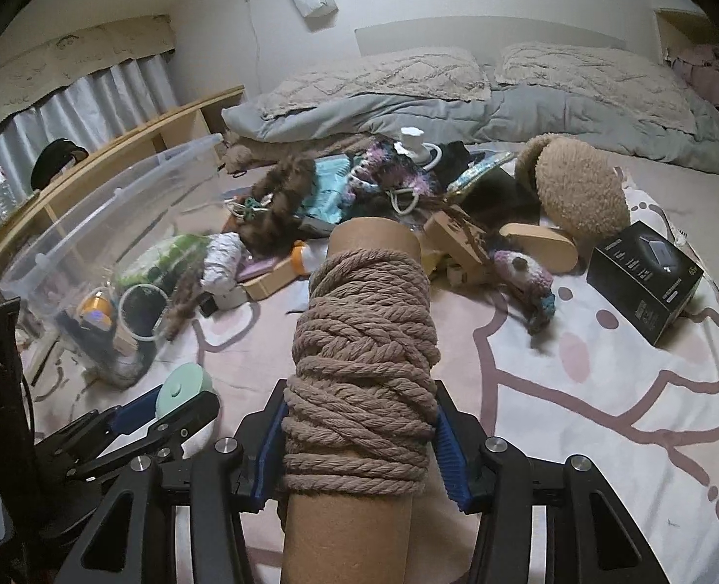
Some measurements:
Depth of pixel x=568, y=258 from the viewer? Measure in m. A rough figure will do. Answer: around 0.26 m
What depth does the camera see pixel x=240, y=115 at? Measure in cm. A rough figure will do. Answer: around 77 cm
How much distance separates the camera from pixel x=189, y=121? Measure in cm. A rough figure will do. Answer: around 91 cm
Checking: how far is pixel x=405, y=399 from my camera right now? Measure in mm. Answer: around 86 mm
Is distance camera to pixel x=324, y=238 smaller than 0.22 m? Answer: no
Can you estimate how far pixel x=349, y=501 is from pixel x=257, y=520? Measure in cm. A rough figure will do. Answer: around 13 cm
